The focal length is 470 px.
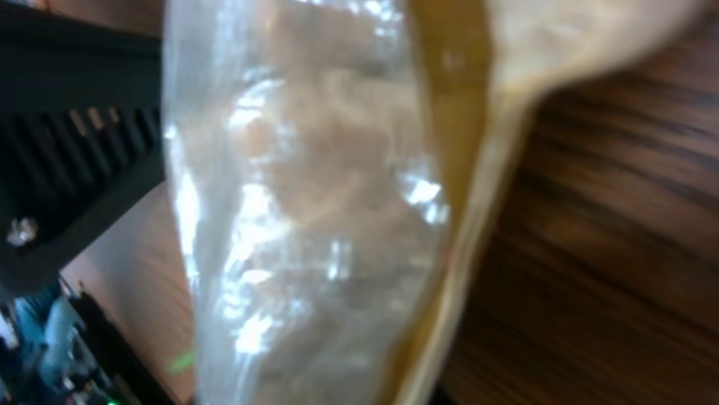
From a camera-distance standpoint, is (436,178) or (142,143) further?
(142,143)

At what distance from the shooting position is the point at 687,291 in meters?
0.074

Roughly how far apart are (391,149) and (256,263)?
3.4 centimetres

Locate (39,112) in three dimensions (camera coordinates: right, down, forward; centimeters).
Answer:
(-7.0, -2.0, 9.9)

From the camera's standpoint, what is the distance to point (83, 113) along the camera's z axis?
105 mm

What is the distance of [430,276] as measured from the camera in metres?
0.094

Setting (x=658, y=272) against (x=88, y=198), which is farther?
(x=88, y=198)

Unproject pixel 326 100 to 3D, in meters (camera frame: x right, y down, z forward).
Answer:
(-0.006, -0.019, 0.088)

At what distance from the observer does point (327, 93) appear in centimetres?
8.8

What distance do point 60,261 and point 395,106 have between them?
0.097 meters

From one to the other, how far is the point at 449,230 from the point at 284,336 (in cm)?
3.6

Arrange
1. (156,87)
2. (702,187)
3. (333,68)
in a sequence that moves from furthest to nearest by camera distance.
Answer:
(156,87)
(333,68)
(702,187)

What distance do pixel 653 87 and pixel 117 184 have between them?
0.116 m

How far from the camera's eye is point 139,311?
1.105 feet

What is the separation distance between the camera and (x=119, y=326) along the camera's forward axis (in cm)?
41.1

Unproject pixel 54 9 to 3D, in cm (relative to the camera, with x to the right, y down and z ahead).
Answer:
(-14.3, -9.1, 21.2)

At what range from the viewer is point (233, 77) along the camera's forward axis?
9.9cm

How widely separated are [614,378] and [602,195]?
3.6 centimetres

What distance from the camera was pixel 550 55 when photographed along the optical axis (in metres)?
0.073

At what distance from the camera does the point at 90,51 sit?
102 millimetres

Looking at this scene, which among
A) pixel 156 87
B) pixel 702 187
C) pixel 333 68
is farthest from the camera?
pixel 156 87

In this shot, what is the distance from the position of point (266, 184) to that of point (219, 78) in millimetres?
28
